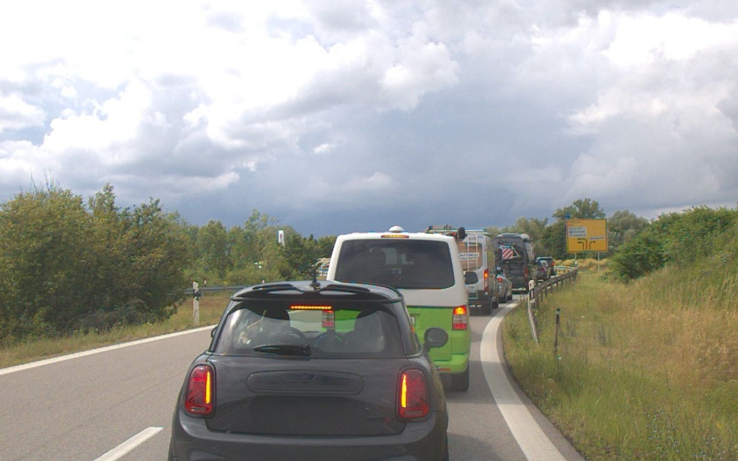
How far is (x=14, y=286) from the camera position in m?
27.6

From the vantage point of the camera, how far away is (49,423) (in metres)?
8.83

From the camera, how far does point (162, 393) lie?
36.1ft

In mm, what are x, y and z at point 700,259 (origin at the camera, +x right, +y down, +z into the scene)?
(11993, 1021, 33118)

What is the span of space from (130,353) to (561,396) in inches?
330

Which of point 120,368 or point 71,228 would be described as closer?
point 120,368

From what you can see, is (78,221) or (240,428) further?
(78,221)

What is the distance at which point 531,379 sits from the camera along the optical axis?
1250 centimetres

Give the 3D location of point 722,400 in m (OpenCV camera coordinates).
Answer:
(4.61, 2.12, 11.87)

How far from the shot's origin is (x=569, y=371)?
12.8 m

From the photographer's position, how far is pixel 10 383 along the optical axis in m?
11.8

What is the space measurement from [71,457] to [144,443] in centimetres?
82

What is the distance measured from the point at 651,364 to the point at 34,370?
10189 millimetres

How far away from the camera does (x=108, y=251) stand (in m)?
28.0

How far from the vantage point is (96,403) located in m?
10.2

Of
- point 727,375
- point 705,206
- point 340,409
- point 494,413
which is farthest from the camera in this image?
point 705,206

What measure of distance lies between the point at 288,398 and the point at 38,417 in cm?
489

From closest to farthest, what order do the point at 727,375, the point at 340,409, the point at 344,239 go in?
1. the point at 340,409
2. the point at 344,239
3. the point at 727,375

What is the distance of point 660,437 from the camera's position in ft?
26.8

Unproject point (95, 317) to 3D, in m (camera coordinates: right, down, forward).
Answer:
(-8.63, 2.63, 28.25)

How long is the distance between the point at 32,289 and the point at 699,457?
25.1 meters

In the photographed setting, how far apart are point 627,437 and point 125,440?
14.9 feet

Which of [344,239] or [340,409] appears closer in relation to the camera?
[340,409]
